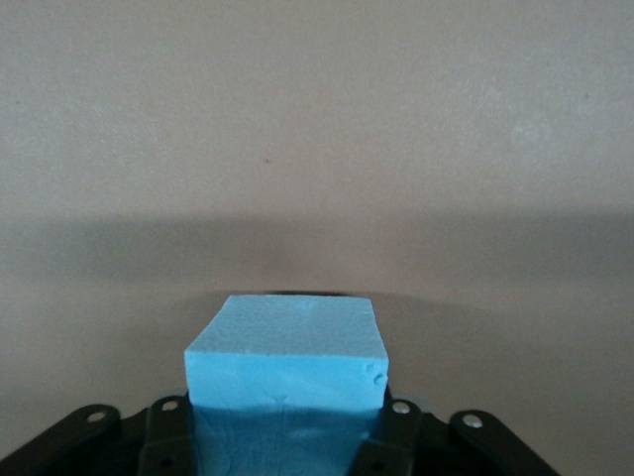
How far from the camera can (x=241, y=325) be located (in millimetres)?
134

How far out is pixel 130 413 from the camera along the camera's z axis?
0.612 ft

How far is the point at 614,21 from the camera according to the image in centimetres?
14.6

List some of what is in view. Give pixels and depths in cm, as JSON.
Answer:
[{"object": "blue block", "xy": [285, 362], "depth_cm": 11.5}]

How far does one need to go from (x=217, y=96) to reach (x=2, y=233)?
12.2cm

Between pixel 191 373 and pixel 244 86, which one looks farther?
pixel 244 86

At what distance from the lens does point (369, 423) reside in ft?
0.392

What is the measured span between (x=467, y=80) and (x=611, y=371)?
14.3 cm

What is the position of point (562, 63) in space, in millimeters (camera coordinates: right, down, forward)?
(95, -70, 149)

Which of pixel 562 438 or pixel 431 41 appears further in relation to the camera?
pixel 562 438

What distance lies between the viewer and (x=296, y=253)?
16.8cm

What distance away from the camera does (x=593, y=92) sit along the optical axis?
0.150 meters

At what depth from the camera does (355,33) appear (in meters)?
0.151

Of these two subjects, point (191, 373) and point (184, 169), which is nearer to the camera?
point (191, 373)

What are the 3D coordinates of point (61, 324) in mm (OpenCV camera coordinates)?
(-122, 39, 180)

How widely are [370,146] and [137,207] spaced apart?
0.344 ft

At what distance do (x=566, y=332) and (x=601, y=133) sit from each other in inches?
3.36

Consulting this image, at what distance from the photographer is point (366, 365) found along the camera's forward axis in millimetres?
114
